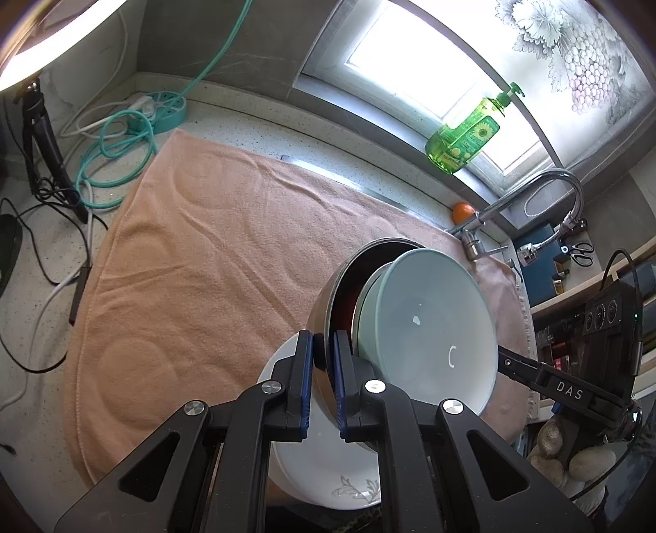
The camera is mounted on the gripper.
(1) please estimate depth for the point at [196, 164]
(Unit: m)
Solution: 0.28
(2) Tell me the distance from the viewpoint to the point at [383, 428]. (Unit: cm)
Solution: 6
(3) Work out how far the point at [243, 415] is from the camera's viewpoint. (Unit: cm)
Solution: 6
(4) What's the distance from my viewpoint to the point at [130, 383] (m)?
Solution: 0.16
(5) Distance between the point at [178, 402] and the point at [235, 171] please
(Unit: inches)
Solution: 11
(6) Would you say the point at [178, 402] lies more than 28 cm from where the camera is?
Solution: no
